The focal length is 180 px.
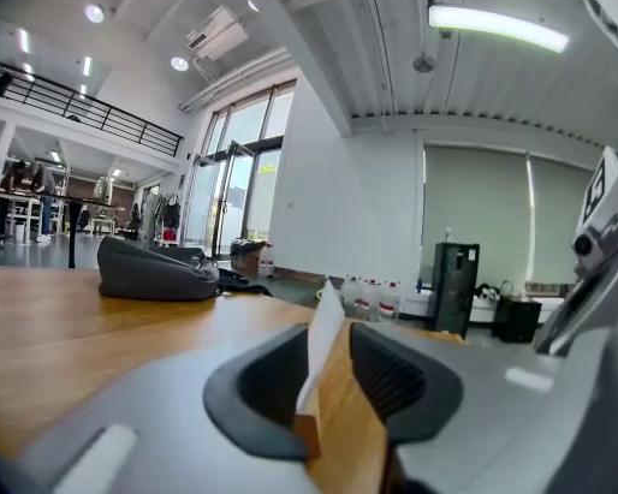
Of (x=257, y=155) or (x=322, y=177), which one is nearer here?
(x=322, y=177)

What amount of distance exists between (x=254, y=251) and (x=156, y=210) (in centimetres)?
382.2

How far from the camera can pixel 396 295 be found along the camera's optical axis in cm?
210.7

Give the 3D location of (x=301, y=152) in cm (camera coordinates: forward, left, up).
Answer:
(287.0, 15.5, 161.8)

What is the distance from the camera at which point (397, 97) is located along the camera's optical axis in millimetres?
1775

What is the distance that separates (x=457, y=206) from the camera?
2.035 meters

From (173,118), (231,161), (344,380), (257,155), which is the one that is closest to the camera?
(344,380)

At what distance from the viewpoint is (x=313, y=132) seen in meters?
2.780

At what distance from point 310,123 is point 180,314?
3401 millimetres

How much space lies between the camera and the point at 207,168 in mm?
4377

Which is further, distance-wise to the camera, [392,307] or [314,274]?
[314,274]

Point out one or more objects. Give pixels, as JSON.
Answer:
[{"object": "backpack", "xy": [155, 269]}, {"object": "card holder", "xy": [308, 435]}]

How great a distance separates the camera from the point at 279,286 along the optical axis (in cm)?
241.7

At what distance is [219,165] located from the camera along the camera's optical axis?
442.8cm

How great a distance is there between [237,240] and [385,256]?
8.148ft

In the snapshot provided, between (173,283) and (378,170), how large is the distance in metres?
2.644

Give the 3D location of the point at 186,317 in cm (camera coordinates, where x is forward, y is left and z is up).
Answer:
(32.7, 24.7, -14.5)

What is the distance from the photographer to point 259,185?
3.711 metres
